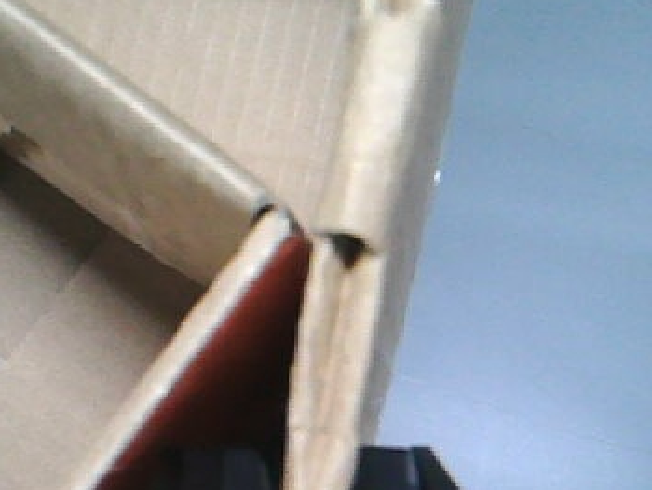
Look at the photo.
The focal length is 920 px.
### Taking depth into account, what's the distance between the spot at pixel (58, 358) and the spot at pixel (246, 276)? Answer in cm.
17.5 centimetres

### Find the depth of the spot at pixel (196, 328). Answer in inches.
5.0 inches

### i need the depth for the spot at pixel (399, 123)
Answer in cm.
11.7 centimetres

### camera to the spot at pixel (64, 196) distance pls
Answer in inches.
11.7 inches

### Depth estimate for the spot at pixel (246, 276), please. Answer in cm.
13.1 centimetres

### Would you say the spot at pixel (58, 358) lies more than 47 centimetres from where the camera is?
no

